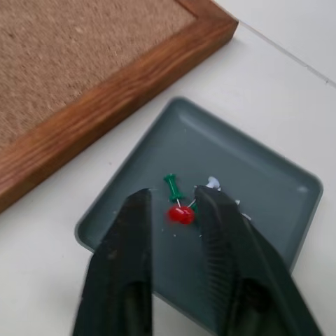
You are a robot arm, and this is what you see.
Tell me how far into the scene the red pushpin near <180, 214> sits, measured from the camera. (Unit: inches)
5.4 inches
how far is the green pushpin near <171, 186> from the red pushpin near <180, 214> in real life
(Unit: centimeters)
1.5 centimeters
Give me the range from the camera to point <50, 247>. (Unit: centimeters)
12.2 centimeters
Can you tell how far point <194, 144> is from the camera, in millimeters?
156 millimeters
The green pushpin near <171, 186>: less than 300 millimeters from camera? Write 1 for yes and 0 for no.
1
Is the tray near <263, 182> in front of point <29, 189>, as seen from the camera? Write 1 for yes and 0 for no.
0
